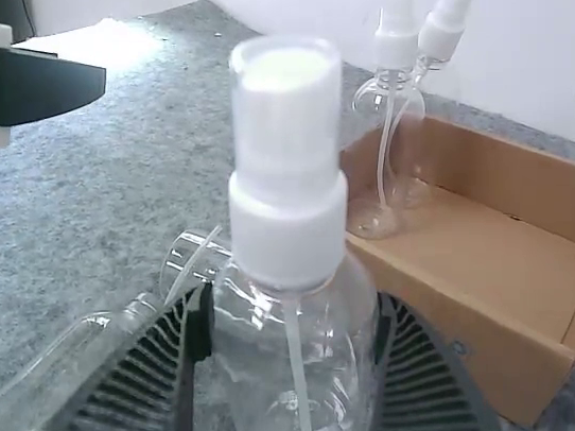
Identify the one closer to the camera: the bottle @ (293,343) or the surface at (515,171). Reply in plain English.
The bottle @ (293,343), it seems.

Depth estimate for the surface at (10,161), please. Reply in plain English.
Roughly 402 millimetres.

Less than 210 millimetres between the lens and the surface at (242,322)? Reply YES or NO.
YES

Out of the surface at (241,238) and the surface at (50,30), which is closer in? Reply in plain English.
The surface at (241,238).

